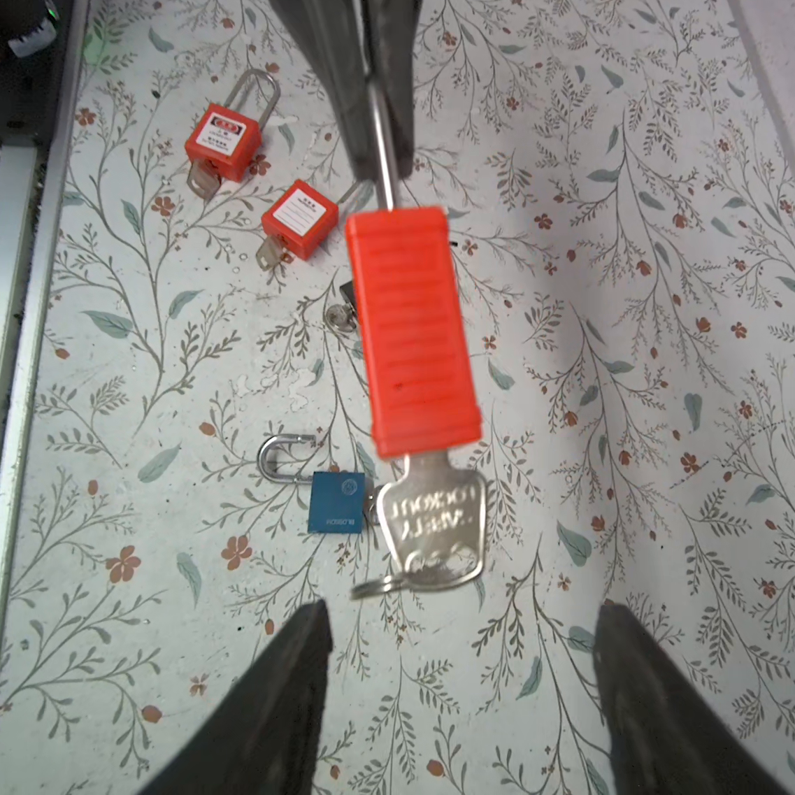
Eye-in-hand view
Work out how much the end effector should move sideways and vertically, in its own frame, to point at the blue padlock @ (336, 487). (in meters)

Left 0.082 m and down 0.124 m.

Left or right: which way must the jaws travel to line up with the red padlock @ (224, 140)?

Left.

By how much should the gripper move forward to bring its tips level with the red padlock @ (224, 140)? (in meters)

About 0.337 m.

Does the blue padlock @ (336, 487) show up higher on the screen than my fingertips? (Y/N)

Y.

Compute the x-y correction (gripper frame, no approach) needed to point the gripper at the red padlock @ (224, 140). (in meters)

Left 0.181 m and up 0.066 m.

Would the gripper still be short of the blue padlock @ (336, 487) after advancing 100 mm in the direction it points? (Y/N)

Y.

